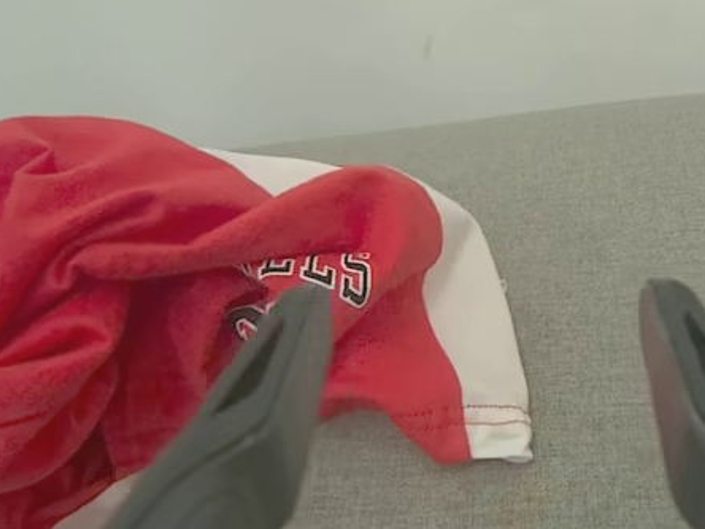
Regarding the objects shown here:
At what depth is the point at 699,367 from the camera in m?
0.088

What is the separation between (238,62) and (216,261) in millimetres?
456

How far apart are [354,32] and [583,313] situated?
0.403m

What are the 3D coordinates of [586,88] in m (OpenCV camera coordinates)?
(0.184, -0.141, 0.597)

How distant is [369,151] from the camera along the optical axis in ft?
1.527

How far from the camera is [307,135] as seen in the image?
685mm

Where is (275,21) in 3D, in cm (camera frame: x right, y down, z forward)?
(-5.7, -19.0, 63.8)

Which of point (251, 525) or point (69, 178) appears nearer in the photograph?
point (251, 525)

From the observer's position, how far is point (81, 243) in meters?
0.240

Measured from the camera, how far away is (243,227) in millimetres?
242

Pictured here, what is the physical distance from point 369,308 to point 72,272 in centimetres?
8.5

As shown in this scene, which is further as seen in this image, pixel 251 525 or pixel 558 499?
pixel 558 499

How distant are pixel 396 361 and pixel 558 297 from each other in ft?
0.263

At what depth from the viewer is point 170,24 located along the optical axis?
0.663m

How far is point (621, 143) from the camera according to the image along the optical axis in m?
0.389

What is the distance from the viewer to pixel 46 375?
222mm

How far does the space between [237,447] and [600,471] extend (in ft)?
0.567

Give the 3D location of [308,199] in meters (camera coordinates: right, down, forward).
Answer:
(-0.012, -0.020, 0.247)

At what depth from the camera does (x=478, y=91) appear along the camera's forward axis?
2.046 ft

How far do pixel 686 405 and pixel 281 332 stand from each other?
51 millimetres
